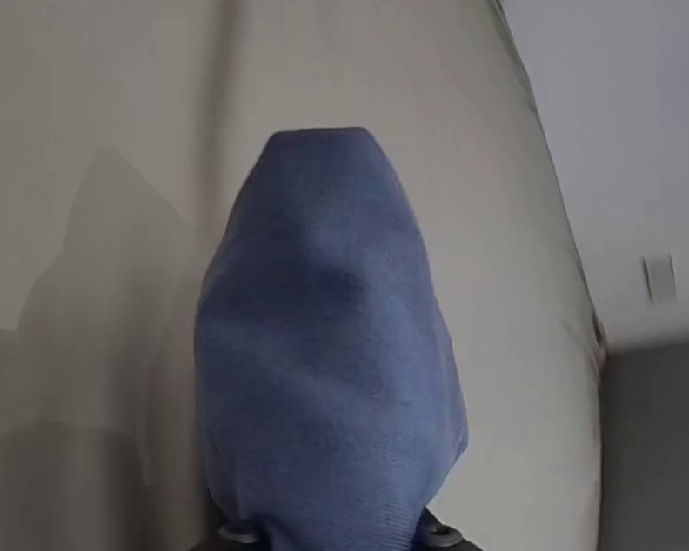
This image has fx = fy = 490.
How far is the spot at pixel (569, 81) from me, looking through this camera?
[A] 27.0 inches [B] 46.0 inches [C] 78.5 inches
[B] 46.0 inches
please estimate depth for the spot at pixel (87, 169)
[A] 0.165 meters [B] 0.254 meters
[A] 0.165 meters
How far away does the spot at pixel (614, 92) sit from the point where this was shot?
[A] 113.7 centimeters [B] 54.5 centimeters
[A] 113.7 centimeters
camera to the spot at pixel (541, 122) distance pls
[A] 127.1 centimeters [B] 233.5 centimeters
[A] 127.1 centimeters
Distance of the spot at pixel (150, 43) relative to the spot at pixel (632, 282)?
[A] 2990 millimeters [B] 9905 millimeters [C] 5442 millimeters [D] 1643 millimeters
[D] 1643 millimeters
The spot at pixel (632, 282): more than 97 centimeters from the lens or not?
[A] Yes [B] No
[A] Yes
